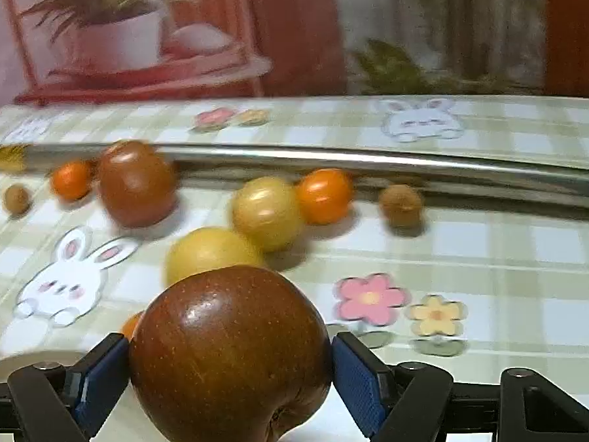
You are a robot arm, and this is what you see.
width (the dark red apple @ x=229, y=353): 5.3 cm
